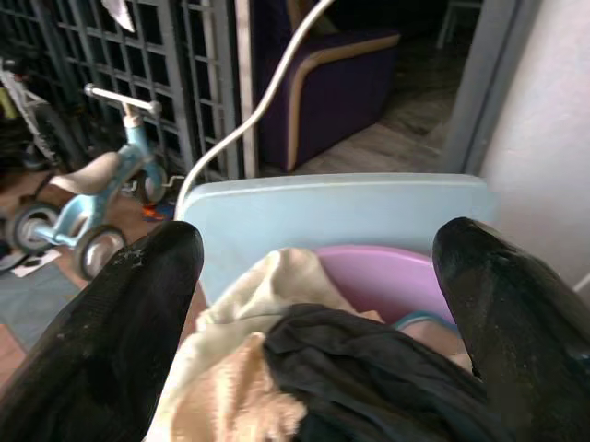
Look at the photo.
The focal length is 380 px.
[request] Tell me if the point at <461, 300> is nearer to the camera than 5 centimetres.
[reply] no
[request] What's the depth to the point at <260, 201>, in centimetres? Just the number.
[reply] 40.7
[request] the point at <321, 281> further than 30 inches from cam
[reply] no
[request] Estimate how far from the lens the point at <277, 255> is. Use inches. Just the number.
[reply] 14.6
